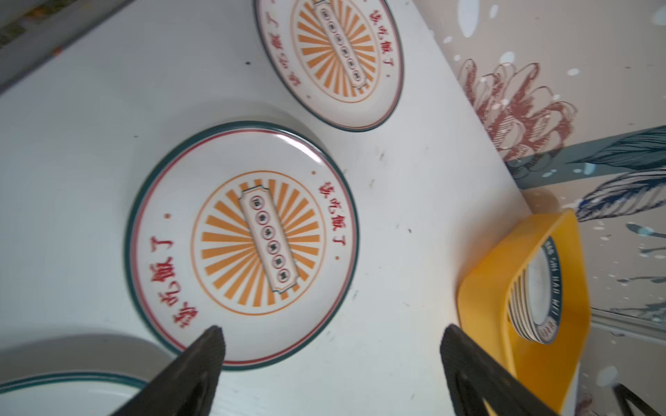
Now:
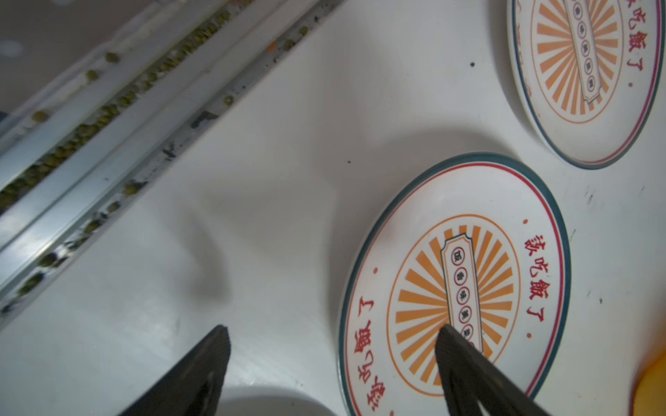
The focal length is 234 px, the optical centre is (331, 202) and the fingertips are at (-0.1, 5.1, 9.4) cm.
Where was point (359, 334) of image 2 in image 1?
[156, 267]
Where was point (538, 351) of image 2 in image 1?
[344, 268]
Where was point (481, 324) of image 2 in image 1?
[292, 254]
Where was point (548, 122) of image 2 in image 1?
[321, 102]
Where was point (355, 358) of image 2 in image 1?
[153, 286]
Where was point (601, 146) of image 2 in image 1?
[371, 116]
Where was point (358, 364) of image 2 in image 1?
[159, 291]
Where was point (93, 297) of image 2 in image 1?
out of view
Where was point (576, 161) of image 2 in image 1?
[349, 127]
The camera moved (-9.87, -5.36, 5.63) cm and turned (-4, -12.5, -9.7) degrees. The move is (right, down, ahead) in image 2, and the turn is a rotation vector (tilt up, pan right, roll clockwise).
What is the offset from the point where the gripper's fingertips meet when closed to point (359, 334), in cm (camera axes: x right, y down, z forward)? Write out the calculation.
Same point in image 1: (156, 267)
Lens distortion: small
With the camera's turn undone = (156, 267) rotated by (4, 12.5, 9.7) degrees = (221, 221)
Disparity in x = 221 − 359 = -138 px
Pixels from centre = 221 − 331 = -110 px
Depth = (focal length × move right − pixels from centre × move ahead) / disparity = (234 × (-9.87) − (-110) × 5.63) / (-138) = (-2309.58 − (-619.3)) / (-138) = -1690.28 / (-138) = 12.2 cm
Right of the camera ≈ 1.4 cm
Down from the camera ≈ 6.4 cm
Offset = (right, down, depth) − fingertips = (1.4, 6.4, 12.2) − (-0.1, 5.1, 9.4) = (1.5, 1.3, 2.8) cm
Between the fingers? no
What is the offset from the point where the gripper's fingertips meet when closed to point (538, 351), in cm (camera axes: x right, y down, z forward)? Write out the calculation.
Same point in image 1: (344, 268)
Lens distortion: small
With the camera's turn undone = (344, 268) rotated by (4, 12.5, 9.7) degrees = (385, 258)
Disparity in x = 385 − 538 = -153 px
Pixels from centre = 385 − 331 = 54 px
Depth = (focal length × move right − pixels from centre × move ahead) / disparity = (234 × (-9.87) − 54 × 5.63) / (-153) = (-2309.58 − 304.02) / (-153) = -2613.6 / (-153) = 17.1 cm
Right of the camera ≈ 15.1 cm
Down from the camera ≈ 10.2 cm
Offset = (right, down, depth) − fingertips = (15.1, 10.2, 17.1) − (-0.1, 5.1, 9.4) = (15.2, 5.1, 7.7) cm
Between the fingers? no
